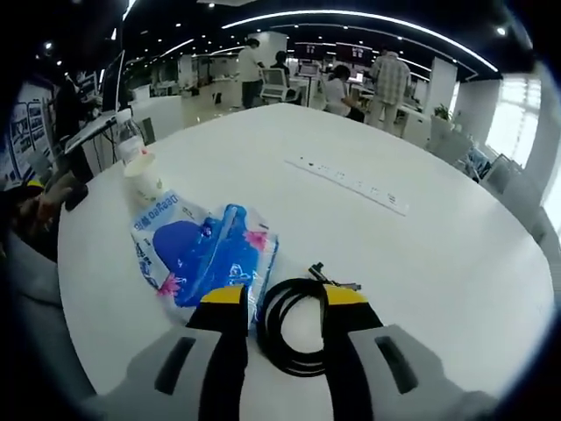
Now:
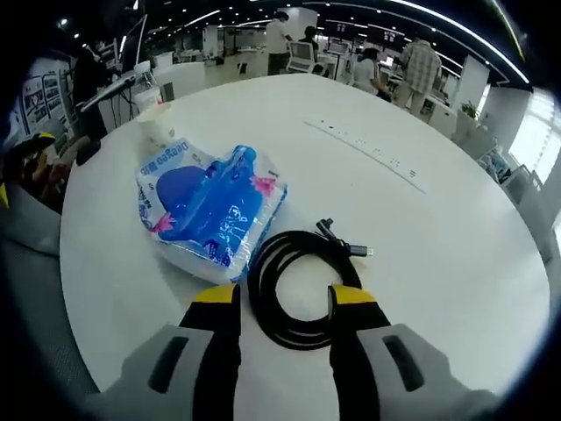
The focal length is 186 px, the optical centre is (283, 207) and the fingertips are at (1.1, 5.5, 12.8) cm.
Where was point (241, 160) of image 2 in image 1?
[234, 220]
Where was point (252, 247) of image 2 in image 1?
[256, 300]
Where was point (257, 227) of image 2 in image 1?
[257, 281]
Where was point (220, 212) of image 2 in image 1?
[223, 272]
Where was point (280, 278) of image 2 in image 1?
[284, 321]
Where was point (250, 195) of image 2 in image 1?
[246, 251]
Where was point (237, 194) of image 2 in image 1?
[235, 251]
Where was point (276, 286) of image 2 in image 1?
[280, 327]
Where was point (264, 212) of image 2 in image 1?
[261, 266]
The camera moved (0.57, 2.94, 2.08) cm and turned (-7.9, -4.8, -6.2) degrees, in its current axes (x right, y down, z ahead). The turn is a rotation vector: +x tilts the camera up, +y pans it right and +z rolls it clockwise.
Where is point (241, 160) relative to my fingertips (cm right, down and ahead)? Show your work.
In image 1: (234, 220)
Lens distortion: too large to triangulate
Depth by eye ≈ 17.9 cm
Right of the camera ≈ -4.2 cm
Down from the camera ≈ -4.8 cm
From the fingertips = (right, down, depth) - fingertips = (-4.2, -4.8, 17.9) - (1.1, 5.5, 12.8) = (-5.3, -10.3, 5.1) cm
Between the fingers? no
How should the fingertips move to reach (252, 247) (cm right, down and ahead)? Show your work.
In image 1: (256, 300)
Lens distortion: too large to triangulate
Depth by eye ≈ 15.3 cm
Right of the camera ≈ -2.7 cm
Down from the camera ≈ 3.4 cm
From the fingertips = (right, down, depth) - fingertips = (-2.7, 3.4, 15.3) - (1.1, 5.5, 12.8) = (-3.8, -2.1, 2.5) cm
Between the fingers? no
